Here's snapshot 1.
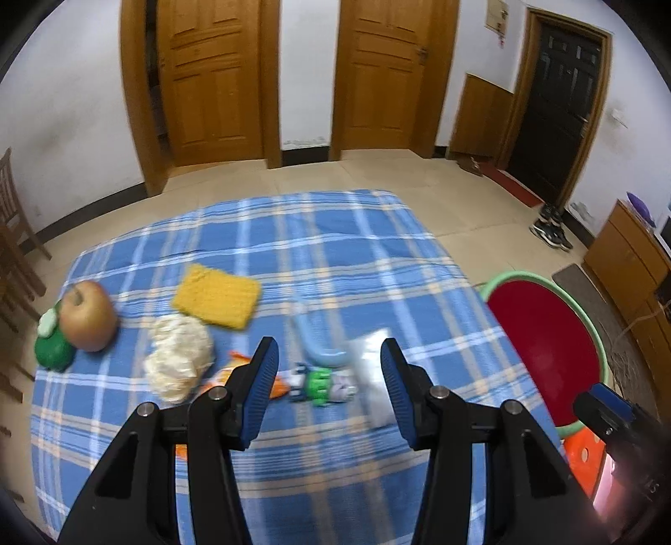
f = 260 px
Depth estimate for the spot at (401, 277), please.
10.5 inches.

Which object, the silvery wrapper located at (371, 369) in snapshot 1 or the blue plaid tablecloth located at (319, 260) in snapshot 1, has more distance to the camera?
The blue plaid tablecloth.

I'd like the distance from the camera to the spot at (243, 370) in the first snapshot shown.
3.5 inches.

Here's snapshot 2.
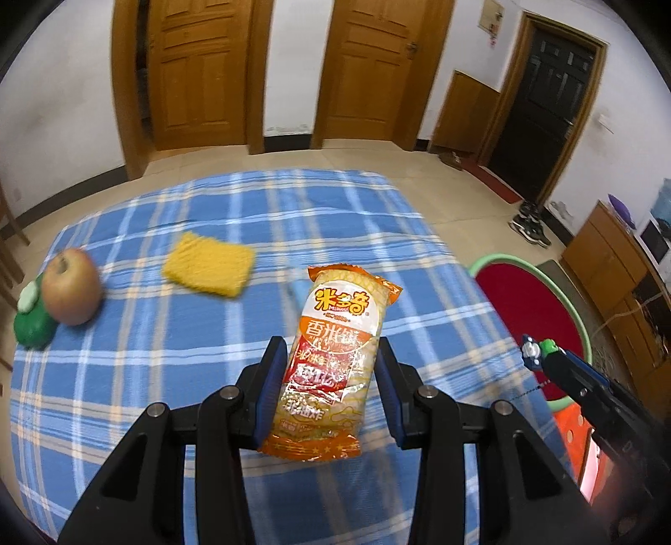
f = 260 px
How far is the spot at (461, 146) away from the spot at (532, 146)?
30.9 inches.

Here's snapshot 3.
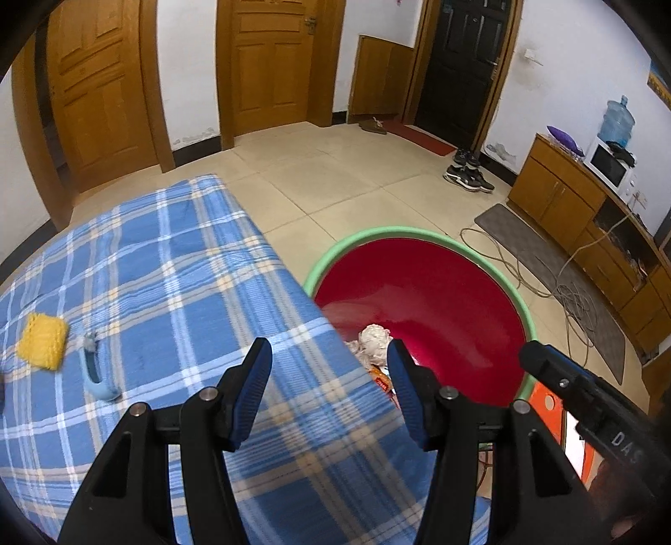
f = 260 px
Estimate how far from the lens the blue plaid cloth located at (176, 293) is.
7.4 inches.

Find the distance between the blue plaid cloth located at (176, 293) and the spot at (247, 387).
5.8 inches.

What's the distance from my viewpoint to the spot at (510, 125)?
58.1 inches.

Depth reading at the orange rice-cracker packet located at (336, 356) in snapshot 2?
4.1 inches.

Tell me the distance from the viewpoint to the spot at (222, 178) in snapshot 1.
61.1 inches.

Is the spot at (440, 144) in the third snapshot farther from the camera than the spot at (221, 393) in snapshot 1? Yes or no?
Yes.

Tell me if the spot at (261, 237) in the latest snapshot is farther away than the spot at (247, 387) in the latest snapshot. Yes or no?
Yes.

